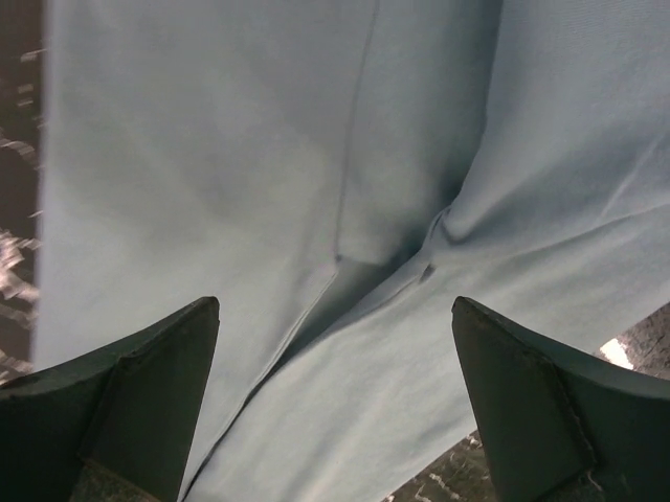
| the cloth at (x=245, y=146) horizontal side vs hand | left |
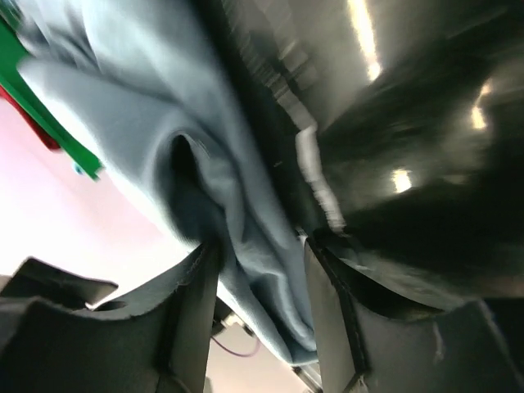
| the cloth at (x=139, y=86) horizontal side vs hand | left |
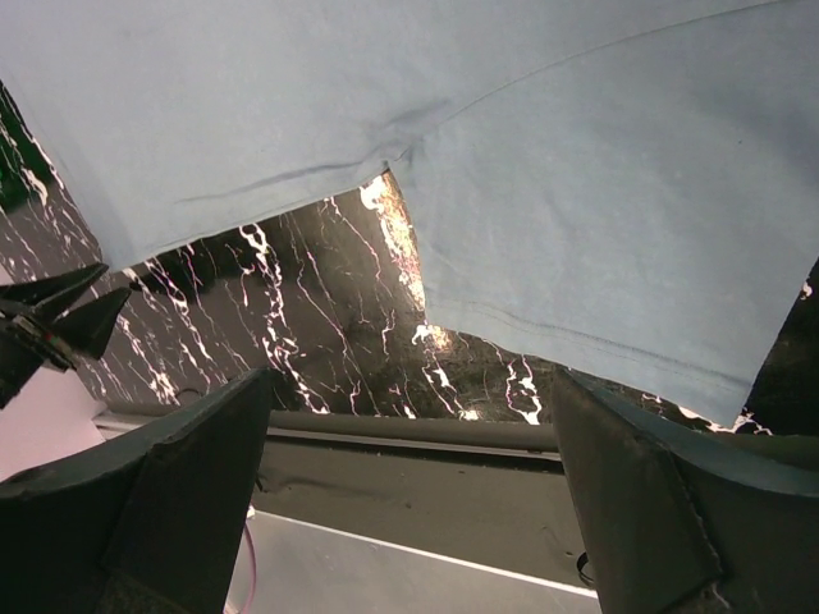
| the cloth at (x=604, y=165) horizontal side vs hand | right |
